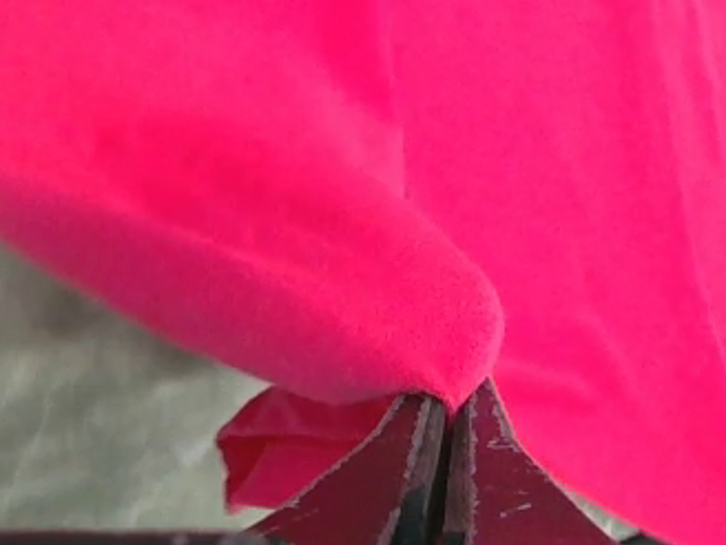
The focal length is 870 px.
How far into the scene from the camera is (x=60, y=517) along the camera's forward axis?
267mm

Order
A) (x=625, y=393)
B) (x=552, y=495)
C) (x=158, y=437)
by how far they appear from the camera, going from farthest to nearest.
(x=625, y=393)
(x=158, y=437)
(x=552, y=495)

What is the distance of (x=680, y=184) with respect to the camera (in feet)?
1.361

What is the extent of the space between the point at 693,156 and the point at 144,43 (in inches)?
11.71

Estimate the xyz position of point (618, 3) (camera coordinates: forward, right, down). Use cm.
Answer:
(38.8, 11.8, -12.4)

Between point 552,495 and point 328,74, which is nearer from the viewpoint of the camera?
point 552,495

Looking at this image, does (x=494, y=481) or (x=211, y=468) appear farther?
(x=211, y=468)

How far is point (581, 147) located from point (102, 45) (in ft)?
0.700

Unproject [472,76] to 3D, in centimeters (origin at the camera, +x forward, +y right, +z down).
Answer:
(34.1, 4.4, -7.7)

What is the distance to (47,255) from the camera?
25.1 centimetres

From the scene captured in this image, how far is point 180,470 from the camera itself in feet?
0.948

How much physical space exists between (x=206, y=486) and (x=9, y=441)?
65mm

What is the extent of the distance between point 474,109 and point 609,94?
8.6cm

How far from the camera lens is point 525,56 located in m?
0.357

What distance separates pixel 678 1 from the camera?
1.372 ft

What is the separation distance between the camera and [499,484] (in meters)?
0.091

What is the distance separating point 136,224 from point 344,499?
0.561 feet

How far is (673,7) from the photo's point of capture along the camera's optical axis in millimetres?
415

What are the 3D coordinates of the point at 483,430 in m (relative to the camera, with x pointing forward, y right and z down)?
(0.110, 0.016, 0.020)

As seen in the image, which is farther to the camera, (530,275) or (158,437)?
(530,275)

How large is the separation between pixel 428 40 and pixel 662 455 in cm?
23.1

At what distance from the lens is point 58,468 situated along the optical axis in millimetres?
265

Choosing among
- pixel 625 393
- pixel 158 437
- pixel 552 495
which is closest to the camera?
pixel 552 495
